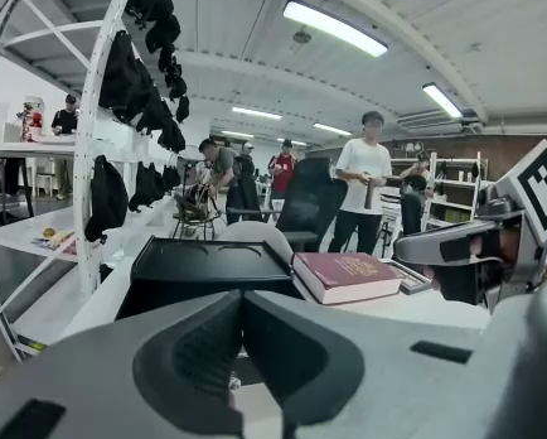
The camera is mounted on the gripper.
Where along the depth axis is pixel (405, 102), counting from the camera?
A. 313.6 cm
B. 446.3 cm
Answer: A
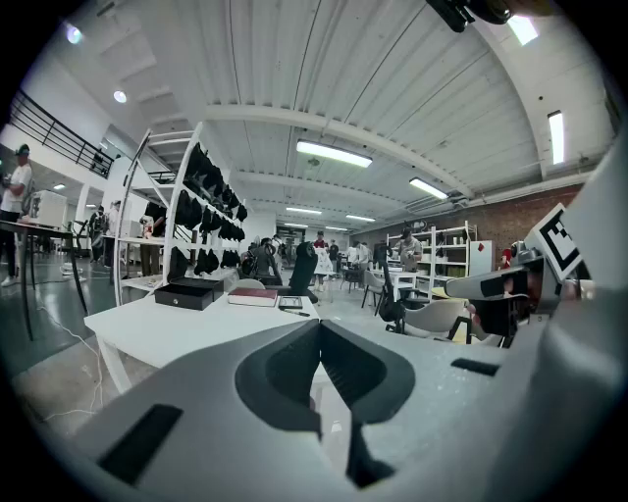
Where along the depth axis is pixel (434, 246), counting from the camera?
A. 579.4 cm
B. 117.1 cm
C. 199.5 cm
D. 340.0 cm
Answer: D
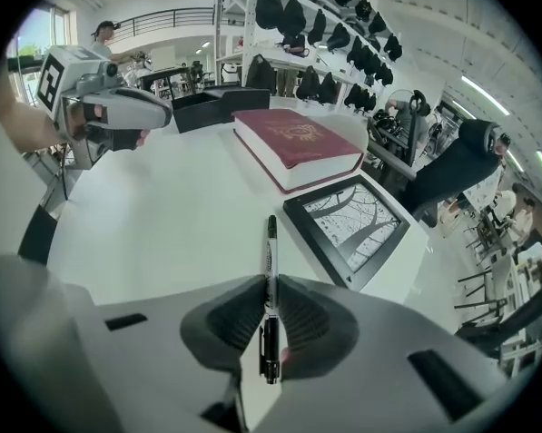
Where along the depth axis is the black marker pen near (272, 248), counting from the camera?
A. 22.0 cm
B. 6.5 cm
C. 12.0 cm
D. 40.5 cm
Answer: C
